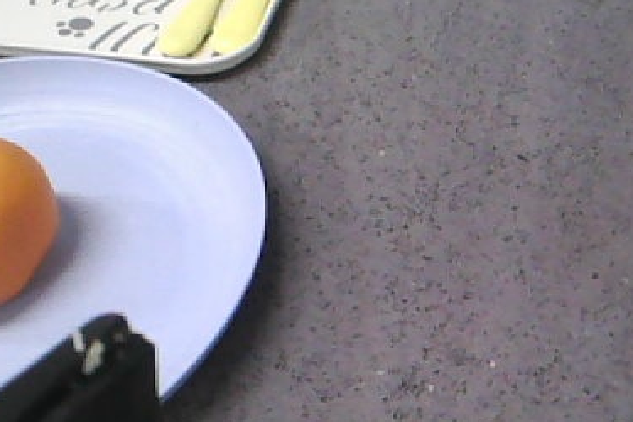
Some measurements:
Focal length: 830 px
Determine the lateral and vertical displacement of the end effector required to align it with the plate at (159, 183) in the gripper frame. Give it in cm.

left by 11.6, down by 8.0

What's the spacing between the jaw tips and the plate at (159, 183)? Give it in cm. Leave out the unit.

28.4

